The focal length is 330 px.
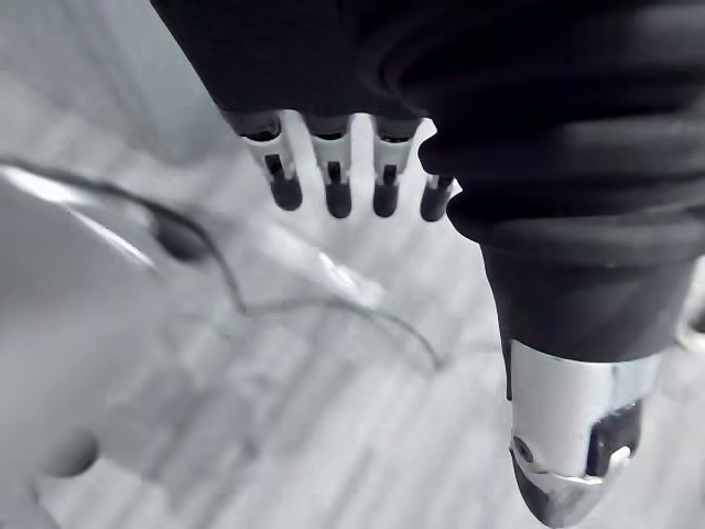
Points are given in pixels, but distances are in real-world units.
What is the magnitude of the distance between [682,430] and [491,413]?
80.2 centimetres

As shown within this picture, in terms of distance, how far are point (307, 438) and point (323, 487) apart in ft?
0.349

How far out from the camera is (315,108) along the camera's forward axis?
0.077m

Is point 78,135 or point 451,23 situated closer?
point 451,23

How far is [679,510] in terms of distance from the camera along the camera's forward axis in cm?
106.5

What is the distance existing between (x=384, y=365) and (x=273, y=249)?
320mm

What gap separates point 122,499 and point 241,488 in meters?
0.184

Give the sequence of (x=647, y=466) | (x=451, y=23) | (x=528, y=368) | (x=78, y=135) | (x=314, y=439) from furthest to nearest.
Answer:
1. (x=647, y=466)
2. (x=314, y=439)
3. (x=78, y=135)
4. (x=528, y=368)
5. (x=451, y=23)

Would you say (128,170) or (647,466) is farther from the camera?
(647,466)

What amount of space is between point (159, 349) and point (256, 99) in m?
0.588

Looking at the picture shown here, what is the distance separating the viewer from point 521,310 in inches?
2.58

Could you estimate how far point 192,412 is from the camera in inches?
22.23

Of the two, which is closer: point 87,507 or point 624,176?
point 624,176

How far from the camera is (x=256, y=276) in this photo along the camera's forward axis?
23.37 inches

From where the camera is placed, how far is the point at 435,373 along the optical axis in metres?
0.718

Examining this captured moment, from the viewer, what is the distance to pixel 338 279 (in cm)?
64.2

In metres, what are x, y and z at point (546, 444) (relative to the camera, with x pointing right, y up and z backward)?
(0.042, -0.039, -0.076)

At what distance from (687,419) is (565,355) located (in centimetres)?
149.3

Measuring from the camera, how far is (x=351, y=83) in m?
0.067

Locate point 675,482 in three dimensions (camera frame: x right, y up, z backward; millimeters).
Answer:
(1014, -667, -1051)

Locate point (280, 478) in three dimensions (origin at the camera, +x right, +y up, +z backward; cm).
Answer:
(-15.2, -37.6, -61.4)

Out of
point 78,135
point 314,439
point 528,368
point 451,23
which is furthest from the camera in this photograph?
point 314,439

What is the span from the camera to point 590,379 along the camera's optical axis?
64mm
